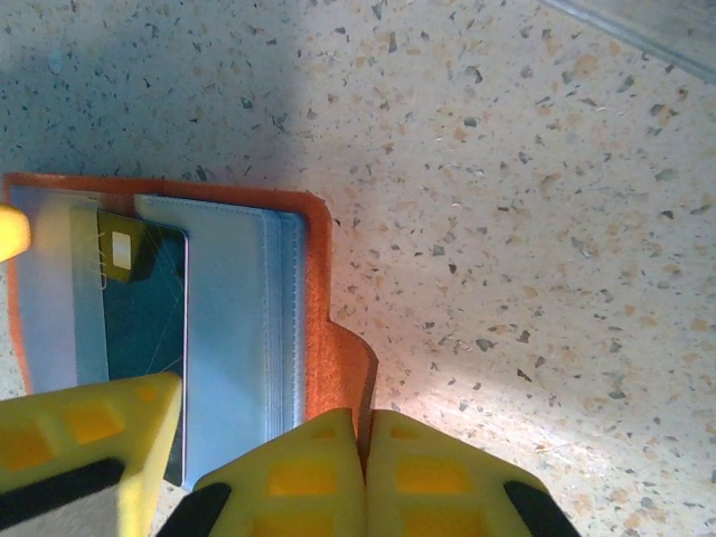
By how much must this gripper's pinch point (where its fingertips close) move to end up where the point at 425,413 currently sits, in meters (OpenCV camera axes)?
(0.017, 0.005, 0.029)

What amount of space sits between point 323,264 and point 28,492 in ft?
0.250

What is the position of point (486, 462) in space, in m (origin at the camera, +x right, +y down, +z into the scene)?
(0.020, 0.030, 0.068)

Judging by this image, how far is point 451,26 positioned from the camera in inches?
3.96

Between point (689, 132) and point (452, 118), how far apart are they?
4.8 cm

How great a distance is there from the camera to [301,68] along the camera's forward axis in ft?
0.382

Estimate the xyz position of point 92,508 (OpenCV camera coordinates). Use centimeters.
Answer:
(-4.2, 3.7, 6.9)

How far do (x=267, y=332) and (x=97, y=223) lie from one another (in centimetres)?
7.1

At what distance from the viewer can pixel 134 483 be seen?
75 millimetres

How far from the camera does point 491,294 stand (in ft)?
0.357

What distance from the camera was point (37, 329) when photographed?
0.549ft

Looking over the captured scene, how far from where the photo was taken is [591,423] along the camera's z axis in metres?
0.105

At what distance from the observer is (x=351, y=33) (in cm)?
11.0

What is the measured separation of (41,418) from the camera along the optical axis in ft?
0.249

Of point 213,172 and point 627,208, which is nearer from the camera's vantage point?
point 627,208

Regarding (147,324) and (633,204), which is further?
(147,324)

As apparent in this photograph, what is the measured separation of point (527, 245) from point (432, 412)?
0.052 m

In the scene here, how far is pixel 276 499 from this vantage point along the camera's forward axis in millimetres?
61

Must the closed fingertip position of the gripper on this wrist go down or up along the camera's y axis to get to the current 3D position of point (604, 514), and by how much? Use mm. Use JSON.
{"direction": "down", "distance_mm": 26}

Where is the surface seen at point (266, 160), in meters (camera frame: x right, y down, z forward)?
(-0.027, -0.032, 0.126)

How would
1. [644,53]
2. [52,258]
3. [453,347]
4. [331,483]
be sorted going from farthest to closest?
[52,258], [453,347], [644,53], [331,483]

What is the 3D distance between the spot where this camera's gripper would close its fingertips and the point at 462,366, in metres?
0.035

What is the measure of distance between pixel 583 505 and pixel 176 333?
12.0cm

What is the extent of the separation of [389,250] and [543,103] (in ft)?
0.163

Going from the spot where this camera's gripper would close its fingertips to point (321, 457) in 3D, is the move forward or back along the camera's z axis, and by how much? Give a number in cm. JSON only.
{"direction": "back", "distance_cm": 2.1}

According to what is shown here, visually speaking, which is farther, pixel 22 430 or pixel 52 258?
pixel 52 258

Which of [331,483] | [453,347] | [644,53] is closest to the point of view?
[331,483]
